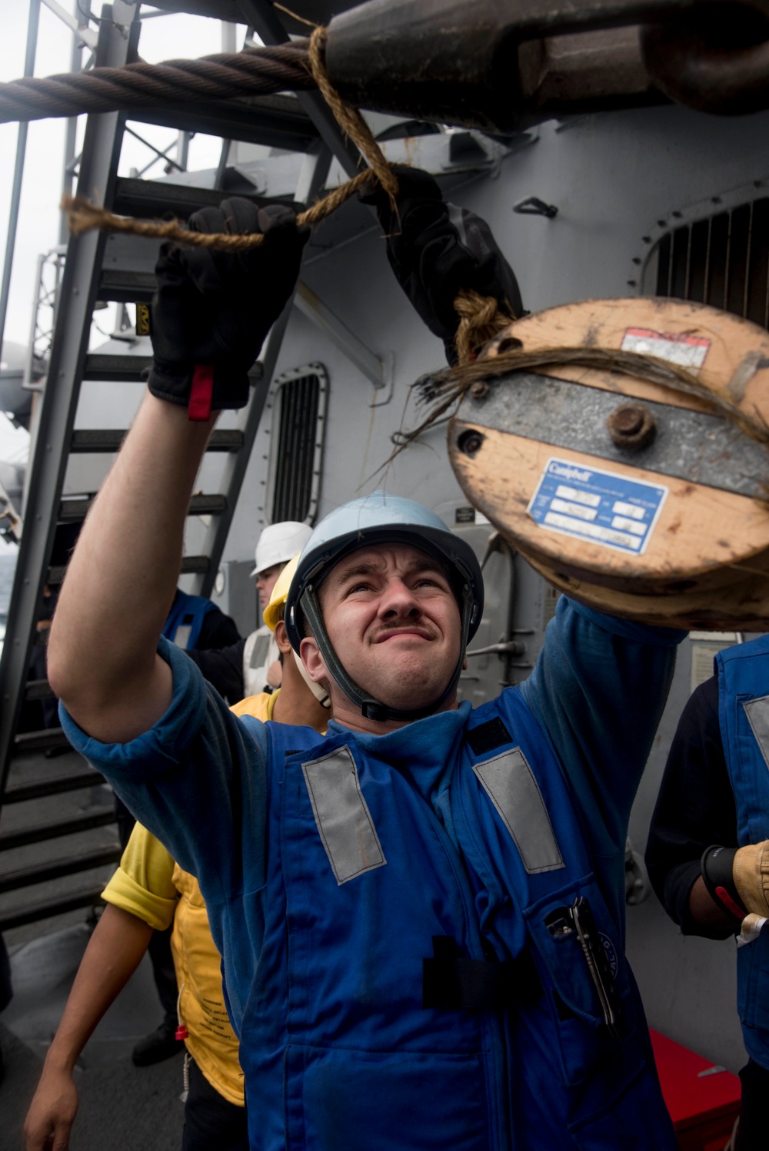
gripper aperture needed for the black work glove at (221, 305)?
0.11 m
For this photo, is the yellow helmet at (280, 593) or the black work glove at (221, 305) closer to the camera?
the black work glove
